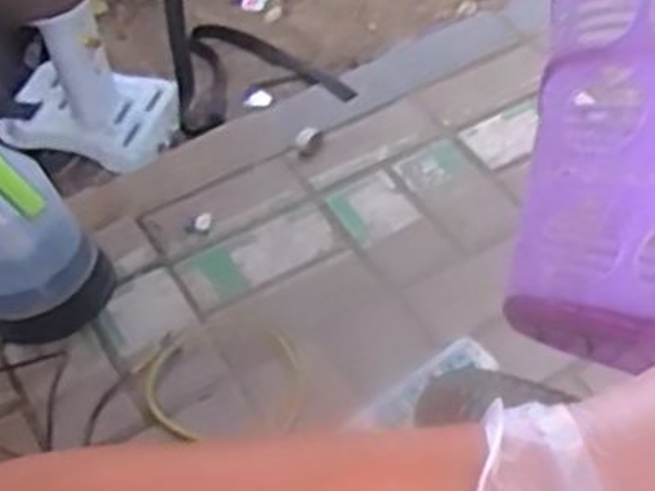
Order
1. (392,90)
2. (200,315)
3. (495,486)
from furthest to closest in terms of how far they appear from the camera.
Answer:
(392,90)
(200,315)
(495,486)

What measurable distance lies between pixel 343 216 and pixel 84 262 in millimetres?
294

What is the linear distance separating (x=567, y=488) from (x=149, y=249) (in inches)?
37.67

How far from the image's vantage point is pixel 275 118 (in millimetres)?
1353

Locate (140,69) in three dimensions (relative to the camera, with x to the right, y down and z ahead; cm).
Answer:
(-26.2, -24.9, 153.2)

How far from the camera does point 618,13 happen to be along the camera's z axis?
1.391 feet

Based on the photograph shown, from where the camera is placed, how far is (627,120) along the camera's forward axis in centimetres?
41.1

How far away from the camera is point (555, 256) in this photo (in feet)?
1.39

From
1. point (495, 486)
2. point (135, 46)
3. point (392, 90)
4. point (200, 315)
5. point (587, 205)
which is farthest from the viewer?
point (135, 46)

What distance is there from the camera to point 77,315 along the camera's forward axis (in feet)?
3.78

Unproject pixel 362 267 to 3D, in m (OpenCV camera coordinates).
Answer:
(0.043, 0.027, 1.169)

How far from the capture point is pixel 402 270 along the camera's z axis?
45.71 inches

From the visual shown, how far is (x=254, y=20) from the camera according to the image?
1551 mm

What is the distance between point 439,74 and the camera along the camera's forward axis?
4.480 feet

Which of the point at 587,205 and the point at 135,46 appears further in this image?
the point at 135,46

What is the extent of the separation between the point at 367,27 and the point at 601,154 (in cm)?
111.1

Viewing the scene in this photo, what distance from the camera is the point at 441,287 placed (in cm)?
115.1

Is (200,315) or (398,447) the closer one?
(398,447)

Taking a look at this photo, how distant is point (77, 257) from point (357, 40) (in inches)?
22.37

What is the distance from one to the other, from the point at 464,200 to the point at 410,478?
0.88m

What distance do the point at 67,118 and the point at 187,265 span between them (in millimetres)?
333

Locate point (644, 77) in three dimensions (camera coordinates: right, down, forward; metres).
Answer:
(0.134, -0.072, 0.409)

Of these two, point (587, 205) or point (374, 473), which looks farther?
point (587, 205)
